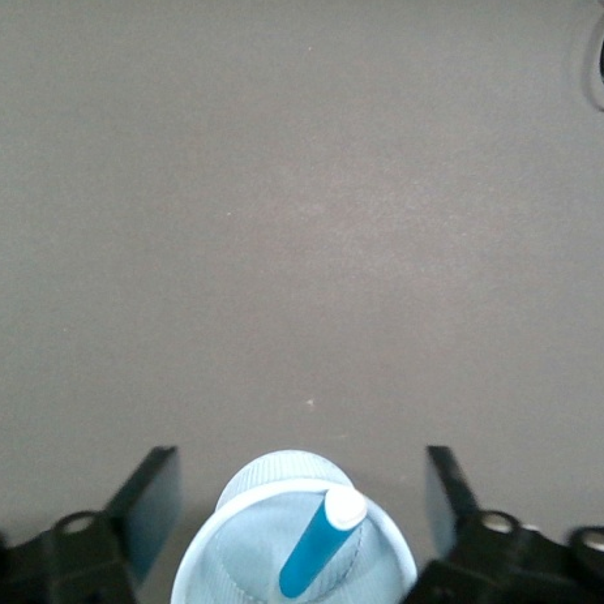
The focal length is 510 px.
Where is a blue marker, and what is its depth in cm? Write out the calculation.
Position in the image: (342, 509)
Edges: (305, 531), (334, 553)
Size in the image = sqrt((334 - 305)^2 + (553 - 531)^2) = 36 px
True size ≈ 1.2 cm
Distance = focal length * true size / size in the image = 510 * 1.2 / 36 = 17.0 cm
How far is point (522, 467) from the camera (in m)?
0.29
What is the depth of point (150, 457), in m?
0.14
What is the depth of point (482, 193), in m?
0.31
